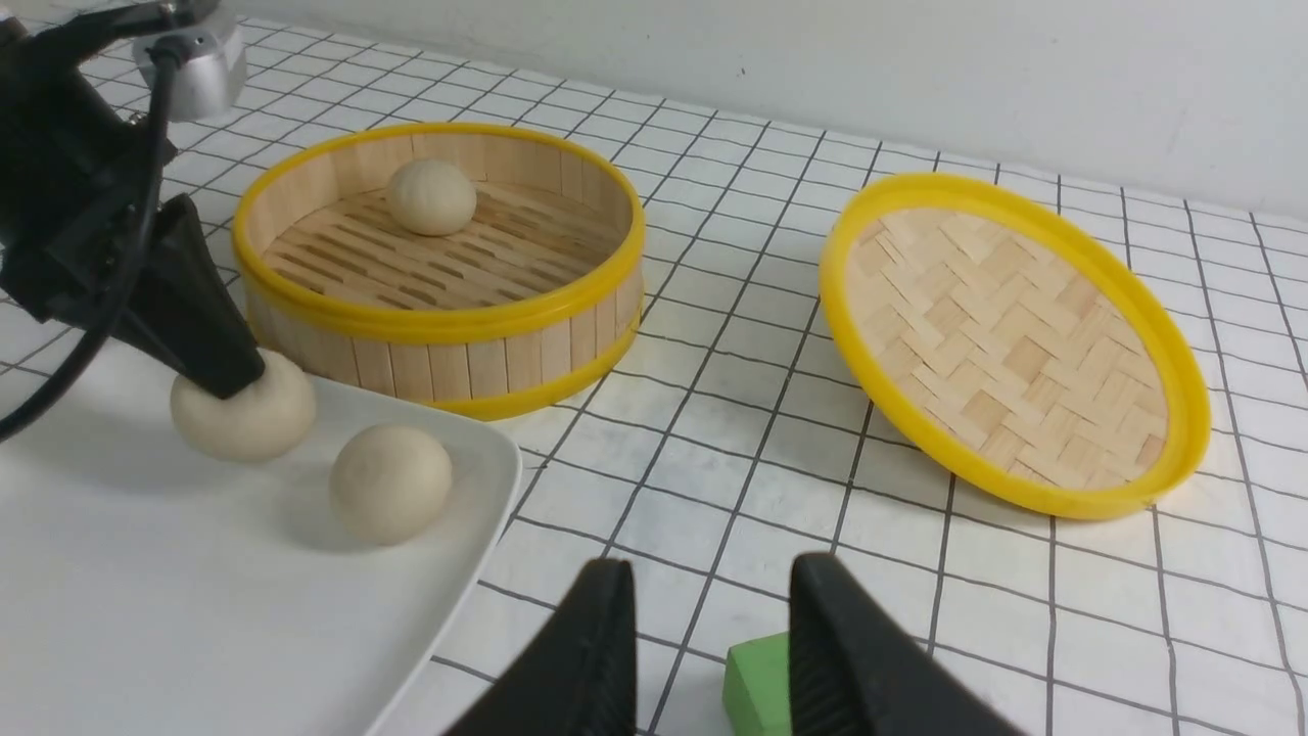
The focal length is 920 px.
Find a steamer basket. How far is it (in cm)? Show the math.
Position in the image: (438, 325)
Opposite edges: (239, 265), (642, 276)
Size in the image = sqrt((642 - 239)^2 + (276 - 265)^2) = 403 px
Physical size ≈ 20.3 cm
Depth = focal length * physical size / size in the image = 920 * 20.3 / 403 = 46.3 cm
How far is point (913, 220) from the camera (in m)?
0.52
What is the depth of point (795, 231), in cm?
64.4
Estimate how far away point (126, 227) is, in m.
0.31
